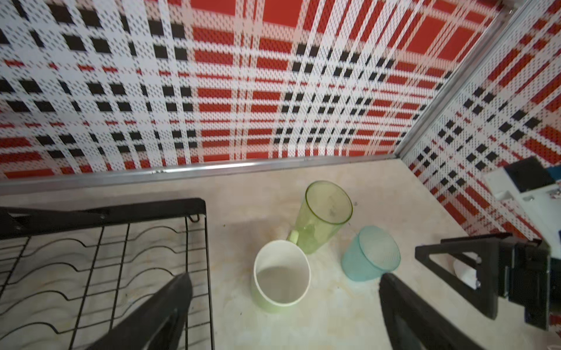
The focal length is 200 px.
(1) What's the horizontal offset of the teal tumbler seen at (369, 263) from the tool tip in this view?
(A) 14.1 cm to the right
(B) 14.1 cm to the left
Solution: (A)
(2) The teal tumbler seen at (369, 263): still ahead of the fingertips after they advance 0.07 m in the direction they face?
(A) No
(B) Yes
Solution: (B)
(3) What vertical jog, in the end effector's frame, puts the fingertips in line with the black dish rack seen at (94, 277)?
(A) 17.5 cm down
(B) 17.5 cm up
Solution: (A)
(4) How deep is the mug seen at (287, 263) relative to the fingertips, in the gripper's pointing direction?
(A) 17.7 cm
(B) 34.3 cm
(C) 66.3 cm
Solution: (A)
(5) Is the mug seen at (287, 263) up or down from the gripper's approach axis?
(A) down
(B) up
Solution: (A)
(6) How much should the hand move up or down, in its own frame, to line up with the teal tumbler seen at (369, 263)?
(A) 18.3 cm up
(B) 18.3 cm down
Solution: (B)
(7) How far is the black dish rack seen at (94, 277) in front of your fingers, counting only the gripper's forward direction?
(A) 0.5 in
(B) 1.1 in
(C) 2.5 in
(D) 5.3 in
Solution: (D)
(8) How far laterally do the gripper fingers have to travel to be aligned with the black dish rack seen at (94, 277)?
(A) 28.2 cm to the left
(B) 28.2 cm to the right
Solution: (A)
